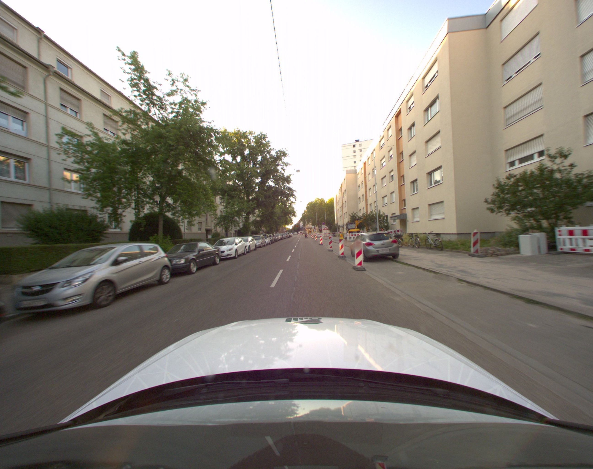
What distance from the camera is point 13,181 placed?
13721 millimetres

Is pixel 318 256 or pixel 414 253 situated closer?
pixel 414 253

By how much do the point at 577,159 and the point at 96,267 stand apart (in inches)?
755

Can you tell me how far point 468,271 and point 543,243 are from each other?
556cm

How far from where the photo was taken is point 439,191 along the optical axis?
17859mm

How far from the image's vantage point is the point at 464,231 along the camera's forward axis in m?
15.7

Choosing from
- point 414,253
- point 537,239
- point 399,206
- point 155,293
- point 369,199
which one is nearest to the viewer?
point 155,293

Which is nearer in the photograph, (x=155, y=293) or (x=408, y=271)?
(x=155, y=293)

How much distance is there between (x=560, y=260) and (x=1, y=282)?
14.7m

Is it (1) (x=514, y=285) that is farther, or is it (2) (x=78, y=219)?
(2) (x=78, y=219)

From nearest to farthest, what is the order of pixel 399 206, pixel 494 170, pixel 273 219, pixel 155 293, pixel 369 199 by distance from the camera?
1. pixel 155 293
2. pixel 494 170
3. pixel 399 206
4. pixel 369 199
5. pixel 273 219

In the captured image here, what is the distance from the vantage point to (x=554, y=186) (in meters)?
9.95

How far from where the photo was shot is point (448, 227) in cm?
1684

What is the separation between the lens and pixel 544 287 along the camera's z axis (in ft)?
16.4

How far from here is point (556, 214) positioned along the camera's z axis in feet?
32.0

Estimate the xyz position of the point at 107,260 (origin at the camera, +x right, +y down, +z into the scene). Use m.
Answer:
(-4.76, 0.67, 5.46)

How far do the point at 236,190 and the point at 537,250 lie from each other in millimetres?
35863

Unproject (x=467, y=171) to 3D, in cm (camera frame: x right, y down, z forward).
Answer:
(1177, -429, 1570)

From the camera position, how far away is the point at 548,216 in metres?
9.49

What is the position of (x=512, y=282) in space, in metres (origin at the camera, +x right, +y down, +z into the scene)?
(5.28, 1.22, 5.54)

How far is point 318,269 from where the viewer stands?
9.20 m

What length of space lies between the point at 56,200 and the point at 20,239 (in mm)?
3541

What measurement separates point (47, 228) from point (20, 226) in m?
5.10
